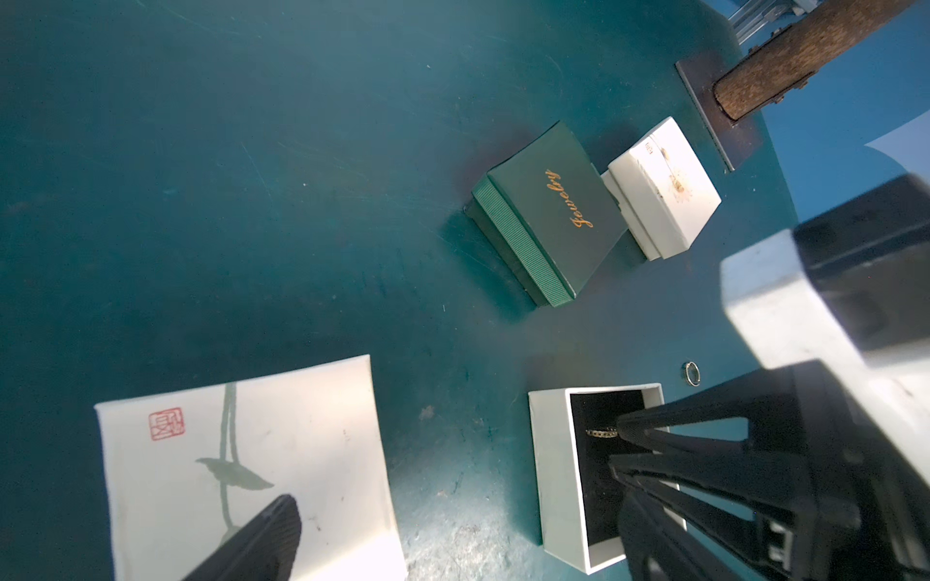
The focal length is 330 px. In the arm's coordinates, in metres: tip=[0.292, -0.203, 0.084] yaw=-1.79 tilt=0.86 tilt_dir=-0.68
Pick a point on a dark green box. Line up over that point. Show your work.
Dark green box: at (544, 210)
Going straight down, the gripper lands at: (393, 458)
Error right in the picture ≈ 0.072 m
Error up in the picture ≈ 0.124 m
Picture right, in the arm's axes = (cos(yaw), sin(yaw)) = (cos(-1.79), sin(-1.79)) = (-0.217, -0.976)
Picture up, in the arm's axes = (-sin(yaw), cos(yaw)) = (0.976, -0.217)
Move = error right × picture right + error up × picture up = 0.072 × (-0.217, -0.976) + 0.124 × (0.976, -0.217) = (0.105, -0.097) m
New position = tip + move = (0.292, -0.203) + (0.105, -0.097) = (0.397, -0.300) m
Length of the move = √(0.105² + (-0.097)²) = 0.143 m
Lined up already (within 0.02 m)? 0.143 ≥ 0.02, so no
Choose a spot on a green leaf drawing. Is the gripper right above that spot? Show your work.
Green leaf drawing: at (230, 473)
Going straight down, the gripper lands at: (393, 458)
Error right in the picture ≈ -0.063 m
Error up in the picture ≈ 0.002 m
Picture right, in the arm's axes = (cos(yaw), sin(yaw)) = (cos(-1.79), sin(-1.79)) = (-0.217, -0.976)
Picture up, in the arm's axes = (-sin(yaw), cos(yaw)) = (0.976, -0.217)
Move = error right × picture right + error up × picture up = -0.063 × (-0.217, -0.976) + 0.002 × (0.976, -0.217) = (0.016, 0.061) m
New position = tip + move = (0.292, -0.203) + (0.016, 0.061) = (0.308, -0.142) m
Length of the move = √(0.016² + 0.061²) = 0.063 m
Lined up (within 0.02 m)? 0.063 ≥ 0.02, so no
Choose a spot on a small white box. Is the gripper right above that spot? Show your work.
Small white box: at (657, 180)
Going straight down, the gripper lands at: (393, 458)
Error right in the picture ≈ 0.185 m
Error up in the picture ≈ 0.177 m
Picture right, in the arm's axes = (cos(yaw), sin(yaw)) = (cos(-1.79), sin(-1.79)) = (-0.217, -0.976)
Picture up, in the arm's axes = (-sin(yaw), cos(yaw)) = (0.976, -0.217)
Move = error right × picture right + error up × picture up = 0.185 × (-0.217, -0.976) + 0.177 × (0.976, -0.217) = (0.133, -0.219) m
New position = tip + move = (0.292, -0.203) + (0.133, -0.219) = (0.425, -0.422) m
Length of the move = √(0.133² + (-0.219)²) = 0.256 m
Lined up (within 0.02 m)? 0.256 ≥ 0.02, so no
